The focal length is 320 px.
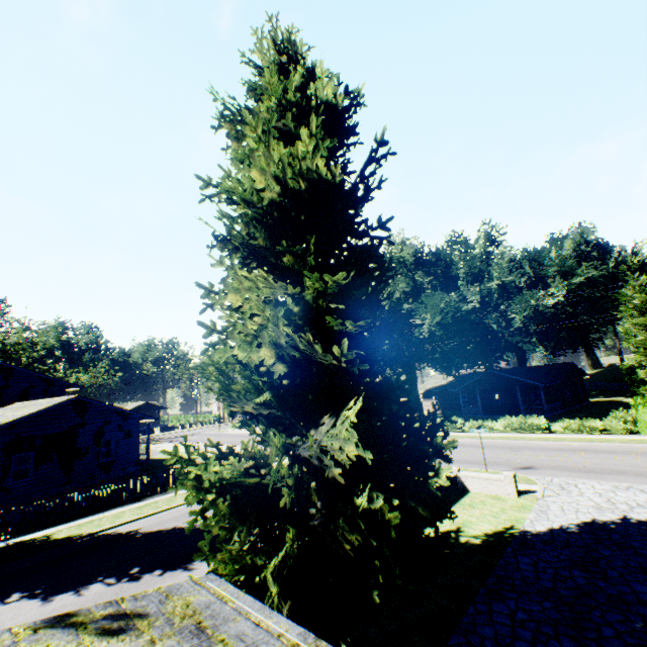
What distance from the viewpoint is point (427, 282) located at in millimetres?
37031

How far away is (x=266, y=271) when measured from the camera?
29.0ft

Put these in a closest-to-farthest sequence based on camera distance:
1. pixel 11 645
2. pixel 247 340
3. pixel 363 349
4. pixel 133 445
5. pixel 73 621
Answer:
pixel 11 645 → pixel 73 621 → pixel 247 340 → pixel 363 349 → pixel 133 445

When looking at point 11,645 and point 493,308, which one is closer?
point 11,645

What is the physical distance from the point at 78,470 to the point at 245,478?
22.2 metres

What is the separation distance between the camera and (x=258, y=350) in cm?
670

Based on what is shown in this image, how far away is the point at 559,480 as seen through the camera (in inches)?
615

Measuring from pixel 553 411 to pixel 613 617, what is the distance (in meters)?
38.7

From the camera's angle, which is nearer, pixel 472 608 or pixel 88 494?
pixel 472 608

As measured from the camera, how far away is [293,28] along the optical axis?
32.9 feet

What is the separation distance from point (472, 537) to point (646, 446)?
17760 millimetres

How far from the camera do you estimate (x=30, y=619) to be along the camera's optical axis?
901cm

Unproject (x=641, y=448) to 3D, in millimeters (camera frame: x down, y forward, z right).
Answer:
(7719, 20000, 19656)

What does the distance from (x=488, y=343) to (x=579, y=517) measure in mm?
23047

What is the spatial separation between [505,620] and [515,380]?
3681cm

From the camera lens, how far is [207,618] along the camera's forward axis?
113 inches

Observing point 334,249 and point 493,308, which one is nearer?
point 334,249

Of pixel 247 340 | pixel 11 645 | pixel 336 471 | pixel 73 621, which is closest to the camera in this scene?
pixel 11 645

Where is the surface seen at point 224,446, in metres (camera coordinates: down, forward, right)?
(11.66, 30.72, -9.36)

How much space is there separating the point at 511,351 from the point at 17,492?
40813 mm

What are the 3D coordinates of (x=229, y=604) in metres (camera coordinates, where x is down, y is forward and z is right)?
(2.71, 3.12, -0.90)

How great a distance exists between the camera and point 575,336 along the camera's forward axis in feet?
158

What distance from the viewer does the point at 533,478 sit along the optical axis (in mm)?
16094
